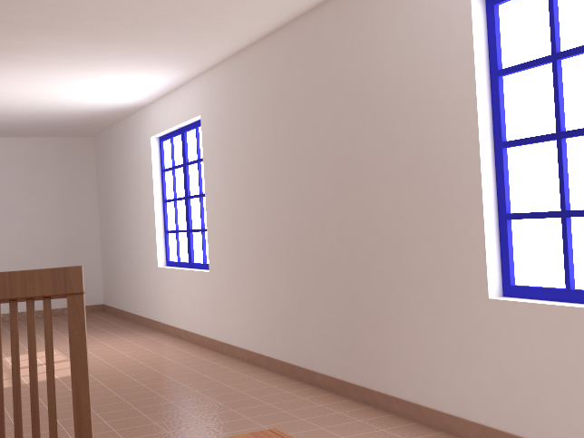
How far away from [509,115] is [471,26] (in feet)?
1.51

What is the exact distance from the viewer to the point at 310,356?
5527 mm

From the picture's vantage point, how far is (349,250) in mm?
4948

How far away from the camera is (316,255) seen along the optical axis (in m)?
5.37

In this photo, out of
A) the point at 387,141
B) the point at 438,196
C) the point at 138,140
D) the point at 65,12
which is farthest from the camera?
the point at 138,140

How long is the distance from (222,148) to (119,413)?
2649 millimetres

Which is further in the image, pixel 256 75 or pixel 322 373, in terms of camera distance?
pixel 256 75

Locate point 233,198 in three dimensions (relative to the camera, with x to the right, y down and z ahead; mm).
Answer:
(-485, -174, 6710)

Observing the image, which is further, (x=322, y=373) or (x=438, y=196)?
(x=322, y=373)

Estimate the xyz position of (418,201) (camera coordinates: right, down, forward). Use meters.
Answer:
(0.67, -0.09, 4.24)

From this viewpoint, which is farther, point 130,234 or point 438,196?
point 130,234

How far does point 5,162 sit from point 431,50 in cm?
844

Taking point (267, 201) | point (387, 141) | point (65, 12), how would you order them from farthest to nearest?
point (267, 201) > point (65, 12) > point (387, 141)

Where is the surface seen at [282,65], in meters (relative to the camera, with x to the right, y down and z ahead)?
(-0.07, -1.09, 5.70)

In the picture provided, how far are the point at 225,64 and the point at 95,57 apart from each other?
41.3 inches

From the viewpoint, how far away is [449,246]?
158 inches

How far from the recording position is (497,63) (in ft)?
12.3

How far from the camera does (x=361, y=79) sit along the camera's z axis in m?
4.71

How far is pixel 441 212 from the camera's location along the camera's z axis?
13.3ft

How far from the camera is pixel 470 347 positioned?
3898mm

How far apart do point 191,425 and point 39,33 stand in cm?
284

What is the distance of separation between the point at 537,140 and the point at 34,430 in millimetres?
2640

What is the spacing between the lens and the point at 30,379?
5.09ft
